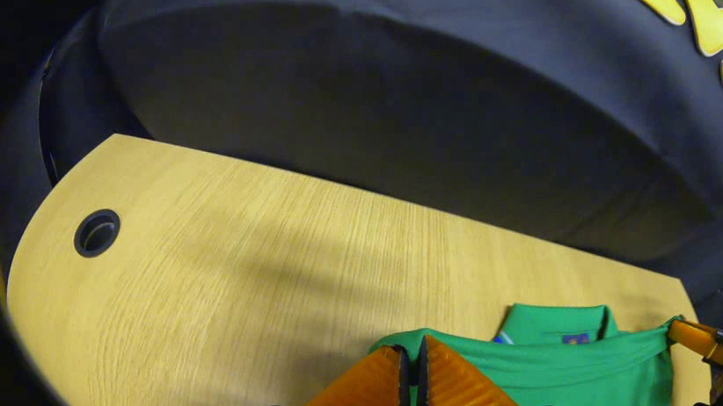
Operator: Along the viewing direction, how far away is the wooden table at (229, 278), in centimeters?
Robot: Approximately 18.9 cm.
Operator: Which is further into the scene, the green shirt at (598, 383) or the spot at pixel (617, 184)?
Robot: The spot at pixel (617, 184).
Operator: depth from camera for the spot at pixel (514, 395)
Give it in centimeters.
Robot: Approximately 13.9 cm.
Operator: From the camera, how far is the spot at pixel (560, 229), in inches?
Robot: Approximately 11.3 in.
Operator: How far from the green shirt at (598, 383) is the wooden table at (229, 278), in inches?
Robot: Approximately 13.4 in.
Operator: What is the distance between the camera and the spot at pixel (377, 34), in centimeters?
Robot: Approximately 17.1 cm.
